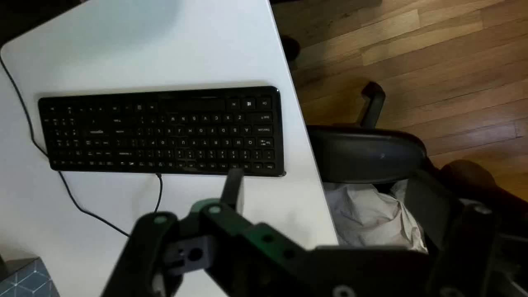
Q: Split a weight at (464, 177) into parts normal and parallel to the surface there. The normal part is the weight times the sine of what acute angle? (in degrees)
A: 2
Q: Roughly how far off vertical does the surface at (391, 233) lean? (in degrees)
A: 76
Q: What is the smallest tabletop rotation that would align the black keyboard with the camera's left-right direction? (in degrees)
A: 5
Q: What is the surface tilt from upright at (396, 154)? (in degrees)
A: 76
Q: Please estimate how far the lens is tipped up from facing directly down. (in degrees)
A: 23
